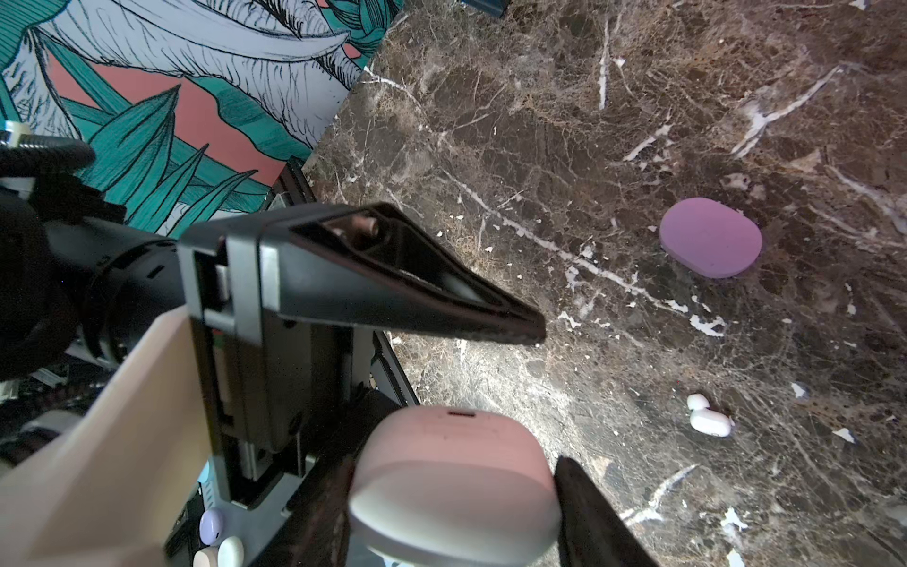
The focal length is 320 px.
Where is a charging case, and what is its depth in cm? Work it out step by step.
Location: (451, 493)
Edge pixels: (353, 481), (556, 494)
Size in pixels = sqrt((556 - 353)^2 + (494 - 481)^2) = 203 px
Actual size: about 5.3 cm
Depth = focal length * actual size / size in pixels = 320 * 5.3 / 203 = 8.4 cm
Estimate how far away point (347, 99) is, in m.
0.517
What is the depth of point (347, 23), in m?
0.495
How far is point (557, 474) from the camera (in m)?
0.086
